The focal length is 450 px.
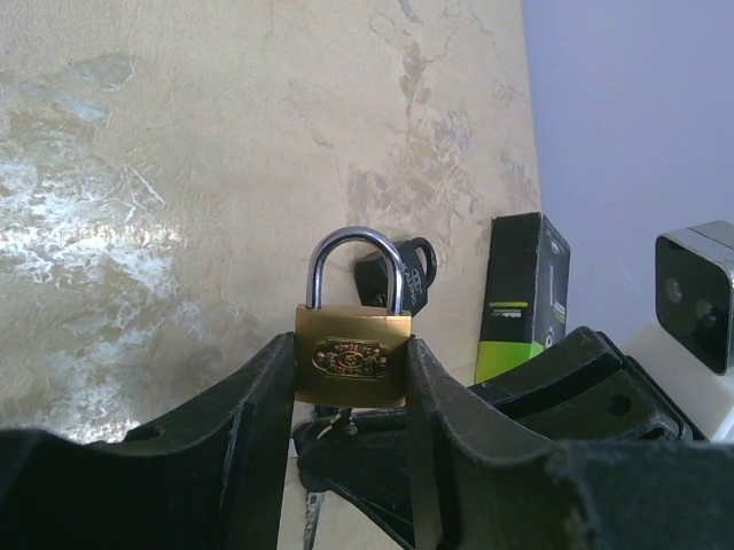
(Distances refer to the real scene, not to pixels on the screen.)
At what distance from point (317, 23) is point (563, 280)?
365 mm

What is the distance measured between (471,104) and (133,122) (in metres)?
0.357

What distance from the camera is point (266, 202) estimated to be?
10.19 inches

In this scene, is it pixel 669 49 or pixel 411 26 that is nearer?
pixel 411 26

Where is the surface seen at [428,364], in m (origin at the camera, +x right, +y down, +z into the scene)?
(0.014, 0.023, 0.118)

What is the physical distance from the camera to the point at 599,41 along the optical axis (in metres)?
0.594

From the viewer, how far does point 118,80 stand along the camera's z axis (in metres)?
0.199

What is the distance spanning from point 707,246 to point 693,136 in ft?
1.682

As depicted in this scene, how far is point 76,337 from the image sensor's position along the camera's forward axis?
0.595ft

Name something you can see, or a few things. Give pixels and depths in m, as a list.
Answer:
- brass padlock (352,359): 0.141 m

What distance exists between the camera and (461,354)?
1.384 feet

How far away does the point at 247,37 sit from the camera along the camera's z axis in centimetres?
25.4

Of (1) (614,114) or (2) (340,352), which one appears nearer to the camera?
(2) (340,352)

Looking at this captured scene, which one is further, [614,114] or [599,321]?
[599,321]

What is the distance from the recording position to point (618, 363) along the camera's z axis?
0.539ft

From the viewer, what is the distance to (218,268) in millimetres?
233

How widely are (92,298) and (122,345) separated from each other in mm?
24

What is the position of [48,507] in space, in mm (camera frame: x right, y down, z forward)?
(-24, 17, 33)
